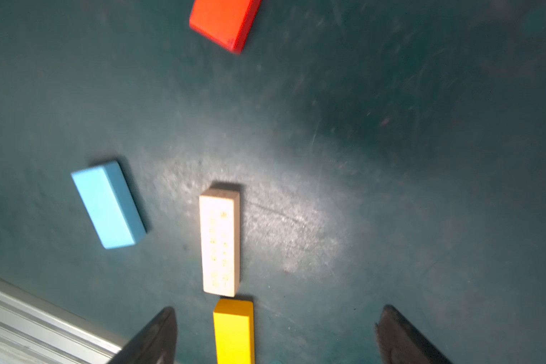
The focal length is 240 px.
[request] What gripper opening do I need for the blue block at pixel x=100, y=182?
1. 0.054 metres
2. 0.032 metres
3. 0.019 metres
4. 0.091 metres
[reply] 2. 0.032 metres
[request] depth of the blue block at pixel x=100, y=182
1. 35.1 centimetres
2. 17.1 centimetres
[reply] 2. 17.1 centimetres
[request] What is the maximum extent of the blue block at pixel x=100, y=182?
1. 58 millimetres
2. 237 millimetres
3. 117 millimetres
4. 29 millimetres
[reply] 1. 58 millimetres
